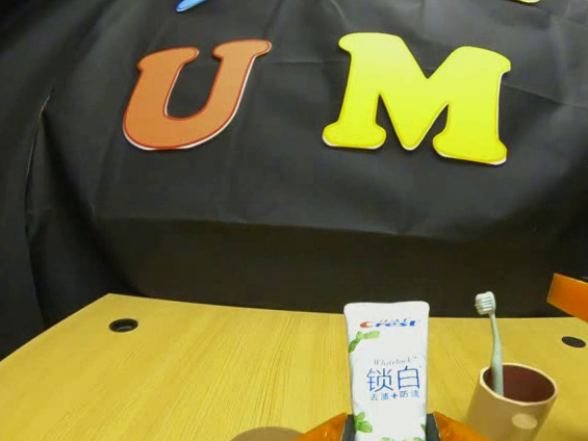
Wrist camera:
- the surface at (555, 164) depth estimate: 19.4 in
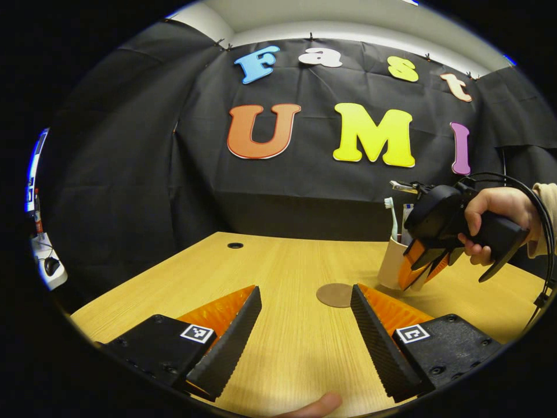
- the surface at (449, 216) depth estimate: 5.8 in
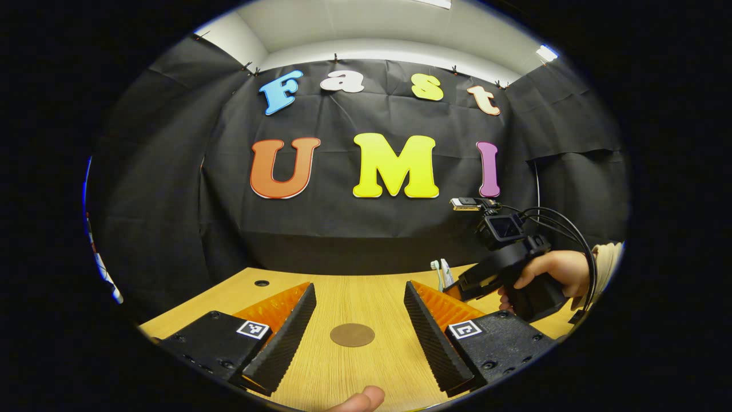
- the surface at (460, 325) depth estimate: 2.6 in
